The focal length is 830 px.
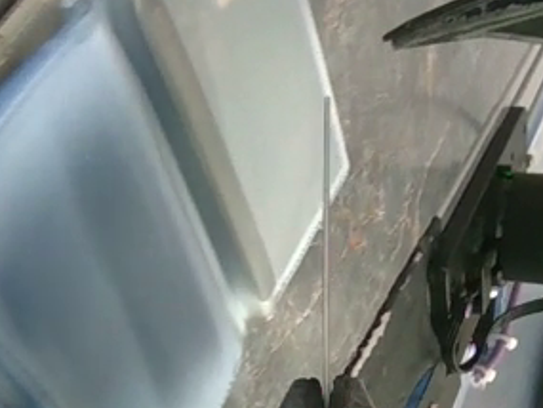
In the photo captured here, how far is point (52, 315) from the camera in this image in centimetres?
13.7

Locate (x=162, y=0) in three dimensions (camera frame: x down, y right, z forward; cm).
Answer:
(-3.7, -2.0, 15.9)

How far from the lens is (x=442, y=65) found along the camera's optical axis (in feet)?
1.238

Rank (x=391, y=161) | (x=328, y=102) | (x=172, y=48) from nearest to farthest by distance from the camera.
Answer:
(x=172, y=48) < (x=328, y=102) < (x=391, y=161)

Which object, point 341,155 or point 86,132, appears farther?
point 341,155

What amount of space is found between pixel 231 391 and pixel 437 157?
0.198 meters

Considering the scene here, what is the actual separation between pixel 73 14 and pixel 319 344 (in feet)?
0.513

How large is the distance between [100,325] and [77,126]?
35mm

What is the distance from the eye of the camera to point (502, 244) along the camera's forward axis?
1.434ft

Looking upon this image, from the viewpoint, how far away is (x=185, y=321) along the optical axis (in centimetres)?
17.4

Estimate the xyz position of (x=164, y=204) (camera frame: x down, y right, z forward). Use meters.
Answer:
(0.001, -0.020, 0.164)

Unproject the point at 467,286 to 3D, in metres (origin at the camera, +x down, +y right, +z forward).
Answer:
(0.042, 0.100, 0.412)

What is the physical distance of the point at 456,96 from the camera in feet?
1.331

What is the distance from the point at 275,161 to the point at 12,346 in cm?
9.1

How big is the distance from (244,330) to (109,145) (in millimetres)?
72

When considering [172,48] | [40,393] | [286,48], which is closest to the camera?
[40,393]

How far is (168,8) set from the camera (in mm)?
160

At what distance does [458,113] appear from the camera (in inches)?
16.08

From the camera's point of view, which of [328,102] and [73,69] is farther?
[328,102]

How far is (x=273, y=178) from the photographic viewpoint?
0.203 metres

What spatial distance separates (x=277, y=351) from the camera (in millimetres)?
242

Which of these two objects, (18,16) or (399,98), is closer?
(18,16)

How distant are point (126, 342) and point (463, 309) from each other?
0.872 ft
